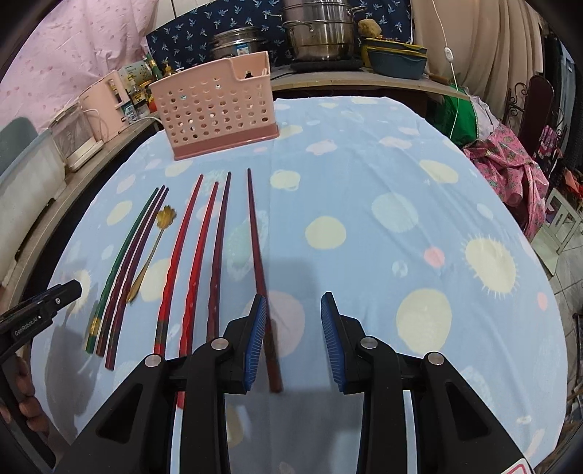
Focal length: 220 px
what depth is the spot at x=262, y=419 at
(in cm) Format: JSON
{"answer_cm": 11}
Estimate the camera's range to the spot at x=298, y=138. (in cm) Format: JSON
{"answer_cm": 31}
Tell me how far into the scene the spot at x=156, y=249 sits, measured from the camera. (in cm) Format: JSON
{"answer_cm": 21}
Camera-to-spot at x=317, y=218 range (cm)? Format: JSON
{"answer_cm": 20}
Camera distance of the spot at x=473, y=202 (cm)? Format: JSON
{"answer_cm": 19}
Which is farther away in this picture, the spot at x=237, y=385 or the spot at x=445, y=200? Format: JSON
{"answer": "spot at x=445, y=200"}
